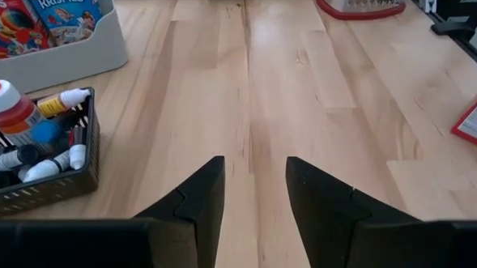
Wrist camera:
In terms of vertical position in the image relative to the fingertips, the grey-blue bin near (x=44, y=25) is further up.
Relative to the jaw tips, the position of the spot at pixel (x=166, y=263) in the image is lower.
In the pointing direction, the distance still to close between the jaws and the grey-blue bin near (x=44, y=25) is 0.298m.
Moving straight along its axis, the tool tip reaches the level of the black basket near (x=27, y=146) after 0.120m.
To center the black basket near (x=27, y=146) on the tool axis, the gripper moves 0.199m to the left and 0.044m down.
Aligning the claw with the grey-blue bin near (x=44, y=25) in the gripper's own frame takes 0.279m to the left and 0.062m up.
